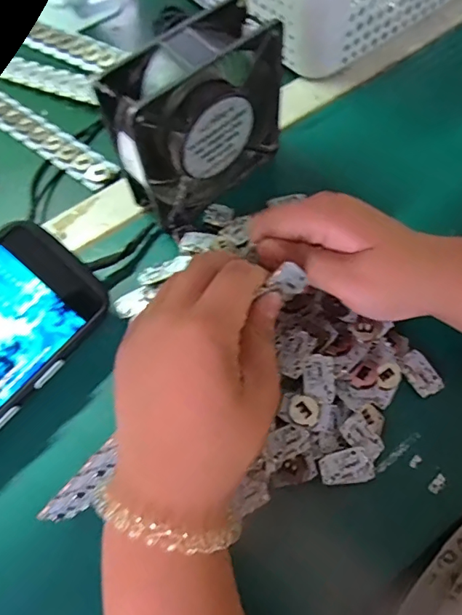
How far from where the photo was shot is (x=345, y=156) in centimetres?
42.2

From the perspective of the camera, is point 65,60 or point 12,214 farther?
point 65,60

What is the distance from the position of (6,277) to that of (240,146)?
0.611 feet

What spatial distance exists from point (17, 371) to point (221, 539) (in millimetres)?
172

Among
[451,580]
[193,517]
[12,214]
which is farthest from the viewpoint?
[12,214]

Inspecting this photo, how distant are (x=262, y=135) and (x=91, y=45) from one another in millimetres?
214

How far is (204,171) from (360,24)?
0.662 feet

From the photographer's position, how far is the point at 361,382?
0.289 metres

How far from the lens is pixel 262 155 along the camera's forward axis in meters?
0.386

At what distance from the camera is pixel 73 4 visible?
499 millimetres

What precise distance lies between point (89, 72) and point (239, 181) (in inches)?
7.75

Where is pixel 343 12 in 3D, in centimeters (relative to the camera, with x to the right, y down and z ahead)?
(9.2, -23.9, 38.9)

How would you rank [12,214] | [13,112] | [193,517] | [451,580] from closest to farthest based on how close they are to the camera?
1. [193,517]
2. [451,580]
3. [12,214]
4. [13,112]

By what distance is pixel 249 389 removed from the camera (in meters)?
0.216

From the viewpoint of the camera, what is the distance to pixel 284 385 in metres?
0.289

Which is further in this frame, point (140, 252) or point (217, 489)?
point (140, 252)

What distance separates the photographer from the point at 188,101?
0.303 meters

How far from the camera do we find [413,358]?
31.9 cm

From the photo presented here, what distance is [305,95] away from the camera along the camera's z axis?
43.4 cm

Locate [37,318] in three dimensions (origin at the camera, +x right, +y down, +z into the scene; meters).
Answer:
(-0.122, 0.007, 0.306)

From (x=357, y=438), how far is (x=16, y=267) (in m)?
0.237

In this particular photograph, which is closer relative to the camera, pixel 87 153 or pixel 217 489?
pixel 217 489

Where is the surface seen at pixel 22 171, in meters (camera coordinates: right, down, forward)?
(-0.179, -0.117, 0.419)
